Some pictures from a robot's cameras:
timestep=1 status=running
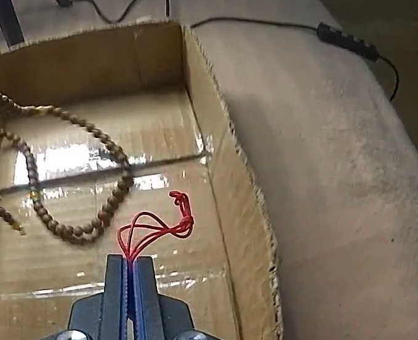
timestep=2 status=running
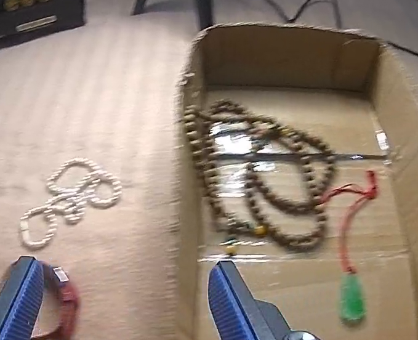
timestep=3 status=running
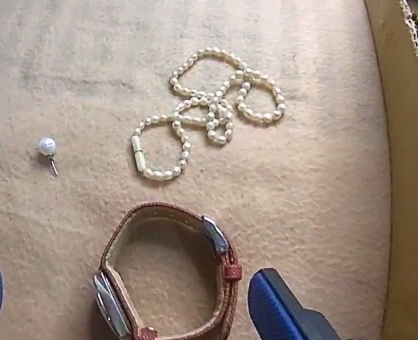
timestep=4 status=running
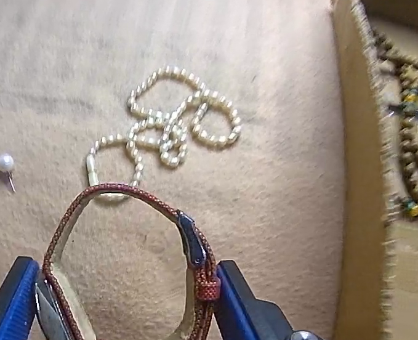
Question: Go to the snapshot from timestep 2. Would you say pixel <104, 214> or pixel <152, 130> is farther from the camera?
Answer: Pixel <152, 130> is deeper.

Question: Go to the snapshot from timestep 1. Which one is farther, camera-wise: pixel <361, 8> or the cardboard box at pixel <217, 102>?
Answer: Pixel <361, 8> lies farther out.

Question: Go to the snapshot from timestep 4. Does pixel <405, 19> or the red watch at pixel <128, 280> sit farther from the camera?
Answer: The farther one is pixel <405, 19>.

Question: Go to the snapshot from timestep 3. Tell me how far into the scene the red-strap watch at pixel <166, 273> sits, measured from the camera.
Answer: Close to 6.3 inches.

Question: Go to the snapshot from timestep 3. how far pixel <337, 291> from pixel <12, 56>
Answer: roughly 8.7 inches

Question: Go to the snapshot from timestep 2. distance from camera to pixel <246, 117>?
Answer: About 11.9 inches.

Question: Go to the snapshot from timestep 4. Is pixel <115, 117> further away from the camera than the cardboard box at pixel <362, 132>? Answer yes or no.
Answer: yes

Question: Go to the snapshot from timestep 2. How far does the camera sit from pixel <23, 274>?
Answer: Its depth is about 3.9 inches.

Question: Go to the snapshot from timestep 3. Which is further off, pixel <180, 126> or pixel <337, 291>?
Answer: Pixel <180, 126> lies farther out.

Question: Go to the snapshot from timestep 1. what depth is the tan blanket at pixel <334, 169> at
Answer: The camera is 10.4 inches from the tan blanket at pixel <334, 169>.

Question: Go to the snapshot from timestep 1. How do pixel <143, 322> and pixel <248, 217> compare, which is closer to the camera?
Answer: Pixel <143, 322> is nearer.

